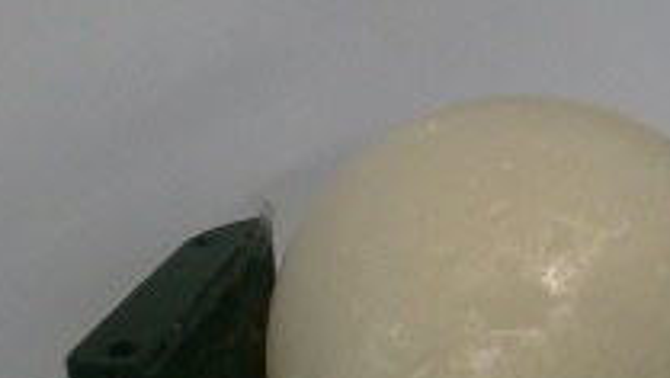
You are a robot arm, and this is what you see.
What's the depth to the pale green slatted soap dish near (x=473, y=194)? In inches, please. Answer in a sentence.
There isn't a pale green slatted soap dish in this view.

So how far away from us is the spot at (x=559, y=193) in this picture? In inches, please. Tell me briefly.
Maybe 2.8 in.

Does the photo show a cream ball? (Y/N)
Y

